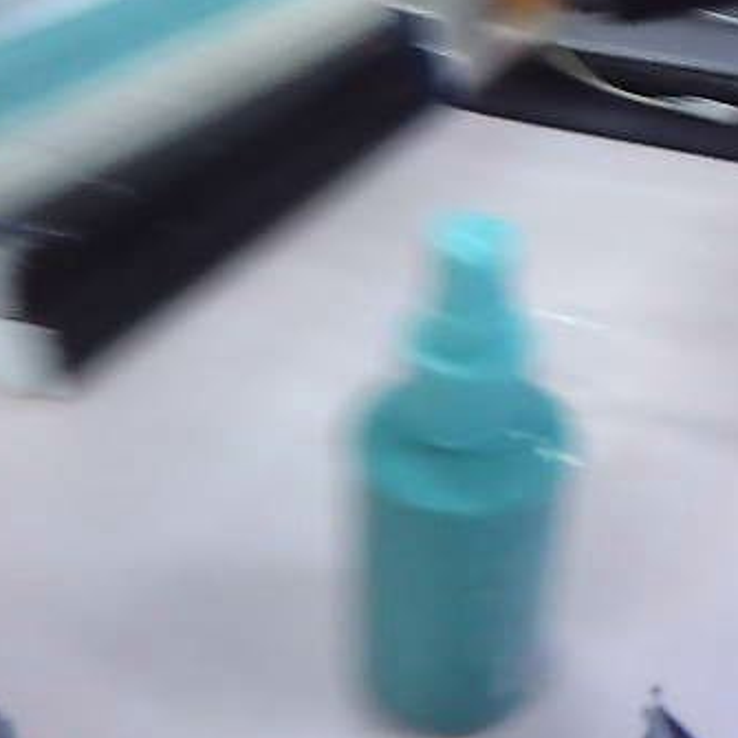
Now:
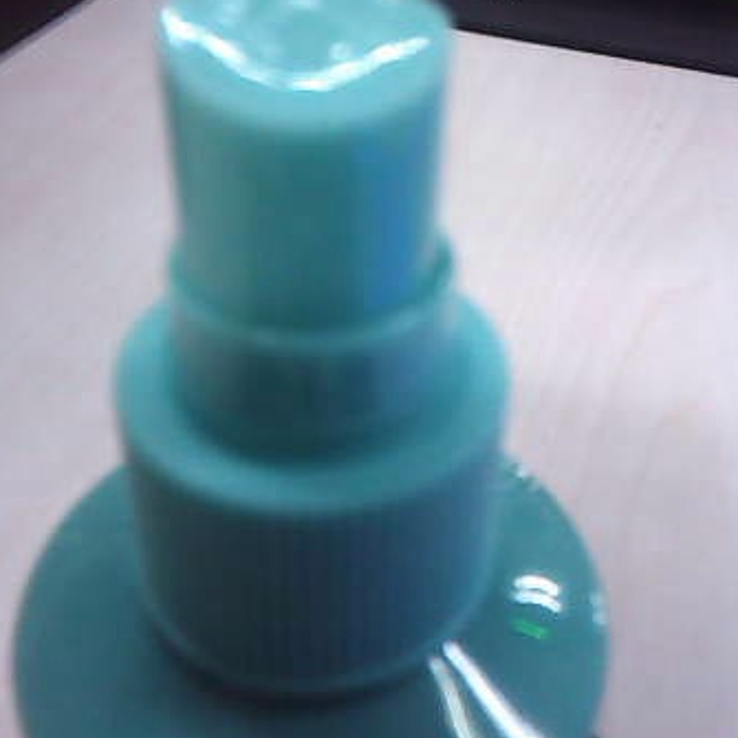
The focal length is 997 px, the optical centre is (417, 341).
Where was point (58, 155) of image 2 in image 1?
[392, 245]
